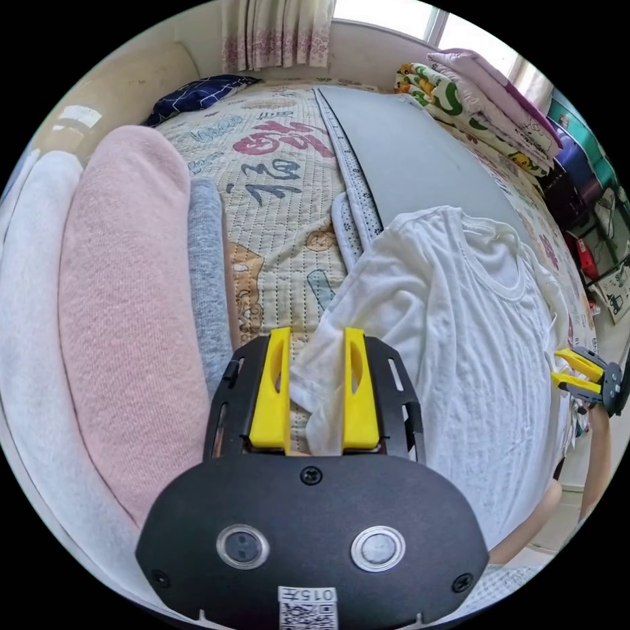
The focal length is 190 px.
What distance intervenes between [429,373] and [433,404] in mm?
30

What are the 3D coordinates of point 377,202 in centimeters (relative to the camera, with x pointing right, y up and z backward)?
(8.0, 14.5, -21.6)

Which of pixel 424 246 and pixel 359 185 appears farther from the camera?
pixel 359 185

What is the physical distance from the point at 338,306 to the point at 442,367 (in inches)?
4.71

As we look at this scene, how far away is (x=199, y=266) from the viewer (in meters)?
0.117

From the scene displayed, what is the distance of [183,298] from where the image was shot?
8.3 cm

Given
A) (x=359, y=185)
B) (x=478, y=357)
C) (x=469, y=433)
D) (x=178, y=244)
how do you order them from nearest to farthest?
1. (x=178, y=244)
2. (x=469, y=433)
3. (x=478, y=357)
4. (x=359, y=185)

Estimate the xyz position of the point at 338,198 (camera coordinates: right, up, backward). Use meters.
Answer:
(0.031, 0.158, -0.233)

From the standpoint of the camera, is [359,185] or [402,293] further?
[359,185]

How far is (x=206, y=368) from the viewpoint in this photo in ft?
0.327

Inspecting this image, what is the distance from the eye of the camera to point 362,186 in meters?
0.232

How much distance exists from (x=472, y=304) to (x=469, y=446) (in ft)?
0.530

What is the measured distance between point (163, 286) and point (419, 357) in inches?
7.70

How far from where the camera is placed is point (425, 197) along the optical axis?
23.3cm

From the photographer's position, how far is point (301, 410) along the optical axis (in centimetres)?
15.8

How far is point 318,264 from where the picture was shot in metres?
0.209

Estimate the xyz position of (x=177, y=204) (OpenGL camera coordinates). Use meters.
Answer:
(-0.088, 0.073, -0.093)

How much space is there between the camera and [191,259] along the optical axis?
116 mm

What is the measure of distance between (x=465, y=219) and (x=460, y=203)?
0.044m

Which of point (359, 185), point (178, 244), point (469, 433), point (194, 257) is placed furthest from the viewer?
point (359, 185)

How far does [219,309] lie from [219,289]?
0.015 meters

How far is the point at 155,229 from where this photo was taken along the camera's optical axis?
0.227 ft

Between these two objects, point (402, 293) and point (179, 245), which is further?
point (402, 293)
